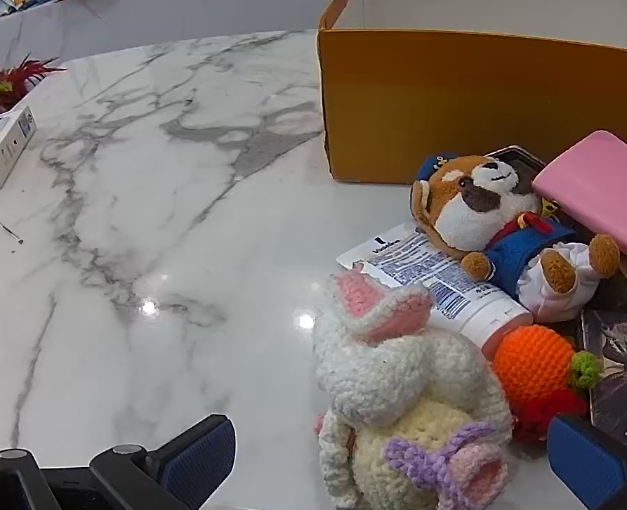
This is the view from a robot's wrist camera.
> Where in the image can you see a crocheted orange carrot?
(536, 364)
> Tell me the distance between the camera and the crocheted rabbit. Roughly is fine.
Roughly 0.17 metres.
> Give a pixel on an open orange box, and its distance along the optical axis in meters.
(532, 108), 0.31 metres
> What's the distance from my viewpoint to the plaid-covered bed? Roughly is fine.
The camera can't see the plaid-covered bed from here.
> What's the range from the camera to the marble bench at (111, 220)? Roughly is fine.
About 0.38 metres from the camera.
